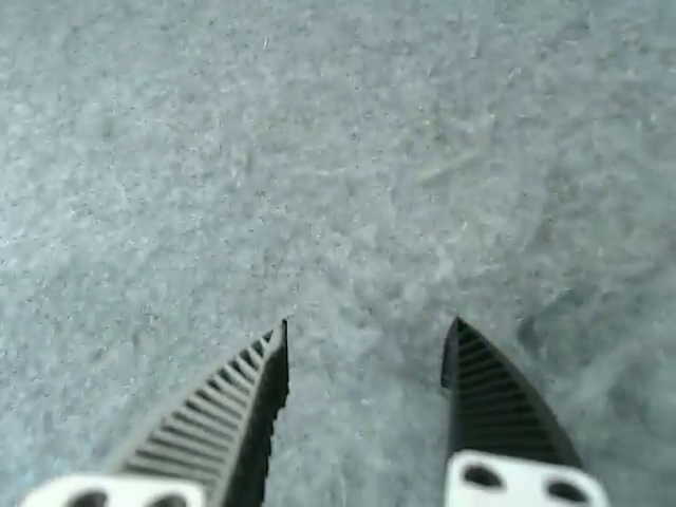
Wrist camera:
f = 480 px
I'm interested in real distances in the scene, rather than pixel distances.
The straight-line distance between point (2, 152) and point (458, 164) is 0.33 m.
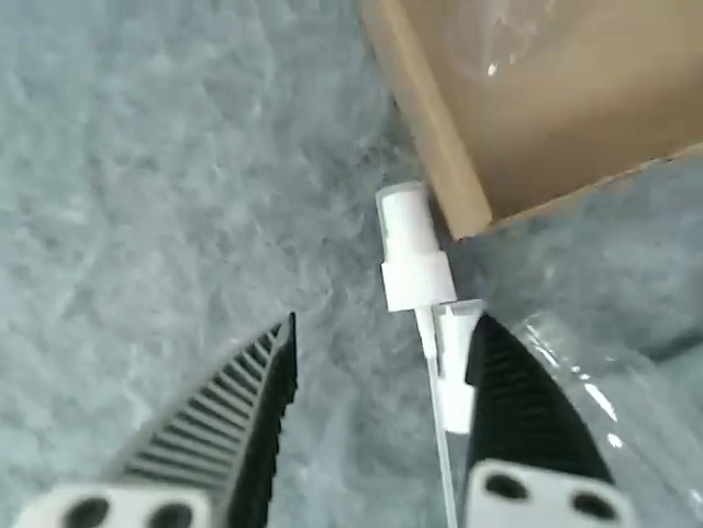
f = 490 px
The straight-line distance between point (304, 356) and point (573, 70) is 0.15 m.
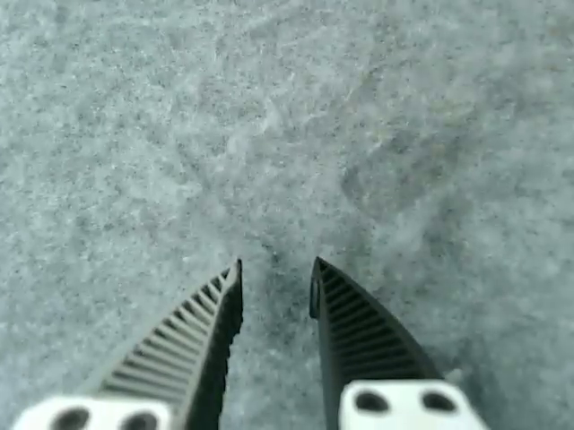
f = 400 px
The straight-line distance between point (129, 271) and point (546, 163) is 0.16 m.
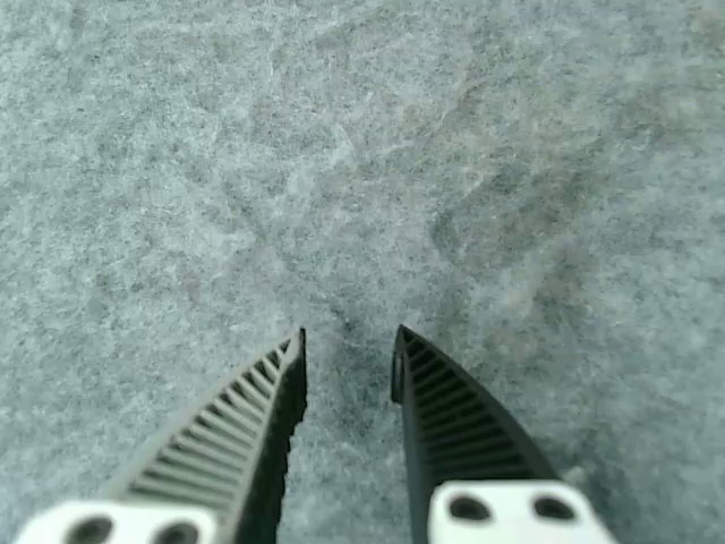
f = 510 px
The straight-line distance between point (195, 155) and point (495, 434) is 0.13 m.
